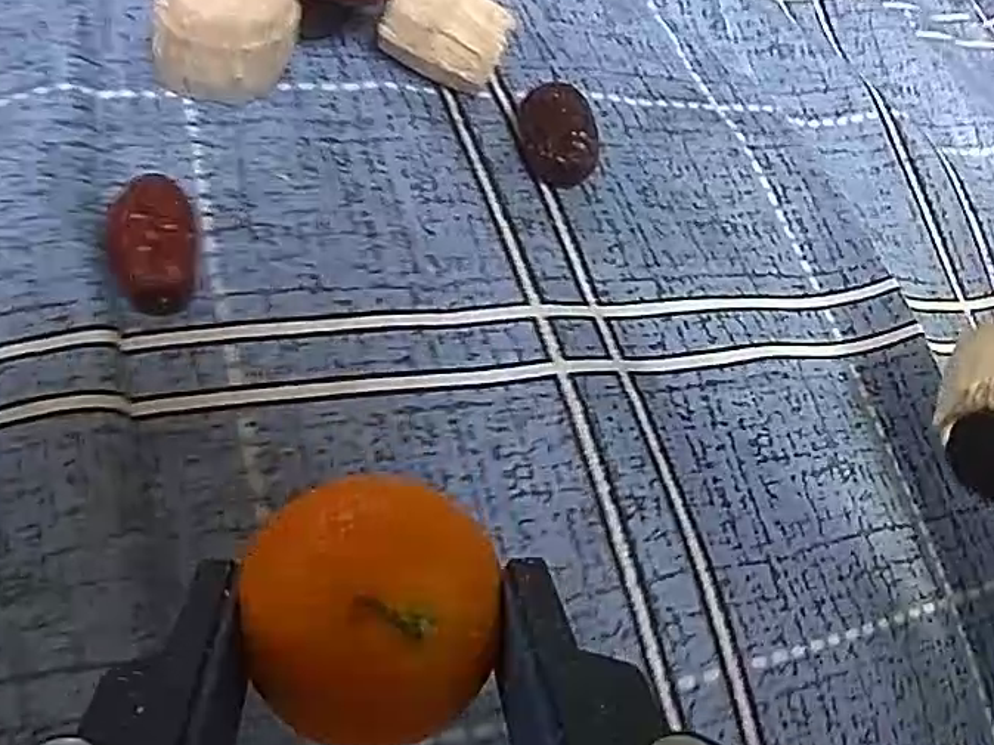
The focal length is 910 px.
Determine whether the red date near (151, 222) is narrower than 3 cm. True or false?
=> true
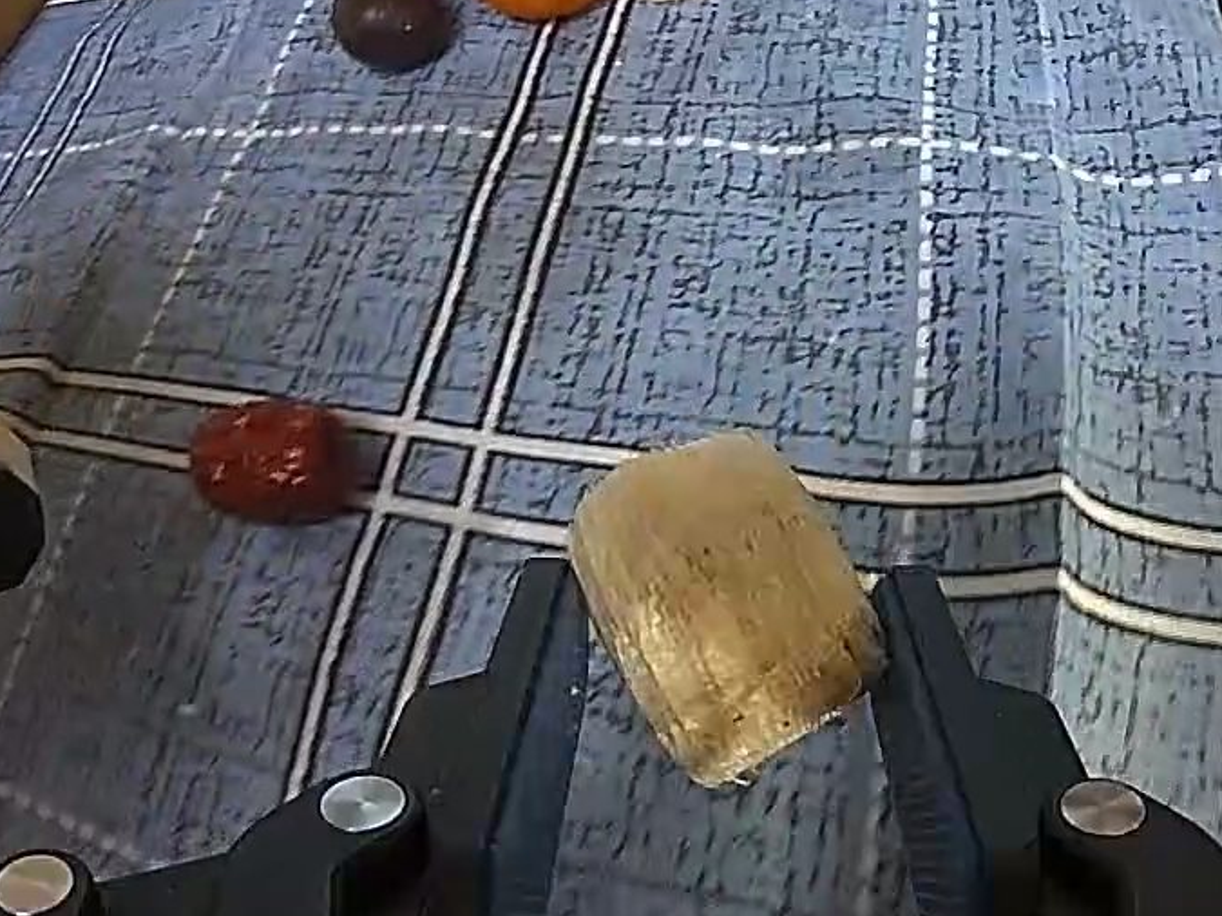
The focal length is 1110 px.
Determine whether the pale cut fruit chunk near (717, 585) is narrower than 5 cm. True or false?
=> true
